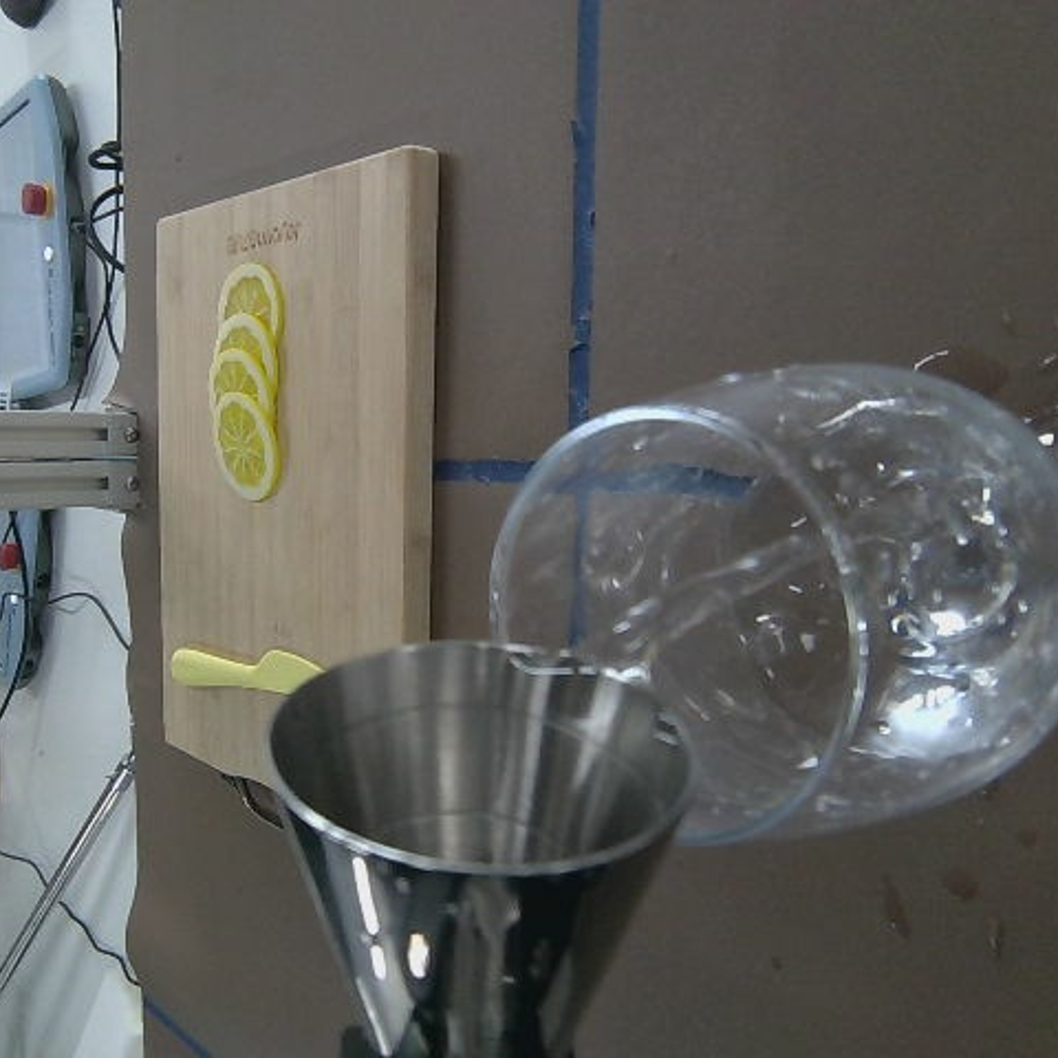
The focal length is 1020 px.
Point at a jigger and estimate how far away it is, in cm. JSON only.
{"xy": [503, 904], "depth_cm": 14.1}
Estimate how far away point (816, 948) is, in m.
0.341
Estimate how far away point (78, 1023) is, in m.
1.131
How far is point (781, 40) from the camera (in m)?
0.330
